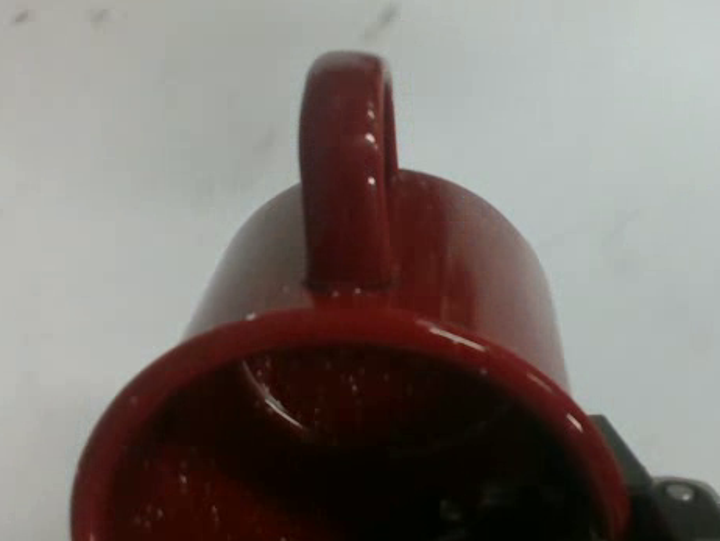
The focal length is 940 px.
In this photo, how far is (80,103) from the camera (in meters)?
0.451

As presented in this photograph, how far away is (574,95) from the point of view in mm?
441

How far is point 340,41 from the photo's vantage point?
44.8cm

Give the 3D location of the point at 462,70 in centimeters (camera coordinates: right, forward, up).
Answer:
(4.8, 44.5, 9.4)

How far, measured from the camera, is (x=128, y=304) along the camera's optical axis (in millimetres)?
441

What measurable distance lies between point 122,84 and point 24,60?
0.046m

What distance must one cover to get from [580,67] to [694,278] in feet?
0.368

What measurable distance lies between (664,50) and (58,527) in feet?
1.167

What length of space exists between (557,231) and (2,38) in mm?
272

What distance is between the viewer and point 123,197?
44.6cm

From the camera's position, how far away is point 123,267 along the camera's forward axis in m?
0.443

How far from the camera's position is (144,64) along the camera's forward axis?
0.452 m

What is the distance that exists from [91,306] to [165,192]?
6.2 centimetres

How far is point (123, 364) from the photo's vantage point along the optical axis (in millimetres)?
438

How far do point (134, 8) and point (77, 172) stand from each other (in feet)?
0.267

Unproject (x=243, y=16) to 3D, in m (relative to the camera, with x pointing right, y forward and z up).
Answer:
(-0.054, 0.452, 0.119)

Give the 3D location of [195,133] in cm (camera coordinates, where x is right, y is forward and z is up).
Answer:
(-7.6, 44.8, 6.4)

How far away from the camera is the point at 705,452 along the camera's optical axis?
0.421m
